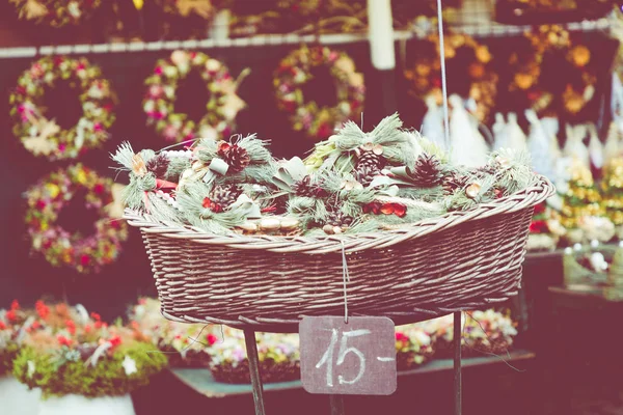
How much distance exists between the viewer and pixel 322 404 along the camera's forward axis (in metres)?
3.22

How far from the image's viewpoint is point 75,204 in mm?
4137

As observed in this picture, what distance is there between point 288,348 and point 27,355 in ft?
3.40

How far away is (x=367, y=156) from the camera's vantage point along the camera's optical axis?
1764mm

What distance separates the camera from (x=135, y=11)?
4258mm

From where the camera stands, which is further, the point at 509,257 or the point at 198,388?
the point at 198,388

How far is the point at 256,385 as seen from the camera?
1813mm

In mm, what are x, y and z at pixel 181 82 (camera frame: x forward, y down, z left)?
(4164, -660, 687)

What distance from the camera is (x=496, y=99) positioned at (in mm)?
4480

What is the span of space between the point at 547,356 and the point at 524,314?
22 centimetres

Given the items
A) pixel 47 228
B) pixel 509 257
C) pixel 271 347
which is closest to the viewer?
pixel 509 257

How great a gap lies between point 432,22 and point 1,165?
96.3 inches

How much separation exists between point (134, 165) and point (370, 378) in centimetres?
71

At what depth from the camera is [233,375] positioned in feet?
10.5

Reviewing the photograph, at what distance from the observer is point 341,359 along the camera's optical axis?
1.45 metres

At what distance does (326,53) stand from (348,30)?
0.85 ft

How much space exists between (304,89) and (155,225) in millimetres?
2913

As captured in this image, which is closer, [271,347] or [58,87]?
[271,347]

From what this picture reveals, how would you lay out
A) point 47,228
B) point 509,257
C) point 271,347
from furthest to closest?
point 47,228, point 271,347, point 509,257

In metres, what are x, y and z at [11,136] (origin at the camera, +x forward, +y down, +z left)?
(4.02, -0.36, 1.53)

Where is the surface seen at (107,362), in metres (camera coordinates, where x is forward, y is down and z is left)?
(3.14, 0.62, 0.81)

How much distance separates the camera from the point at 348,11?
4.49 meters

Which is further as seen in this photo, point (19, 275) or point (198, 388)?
point (19, 275)
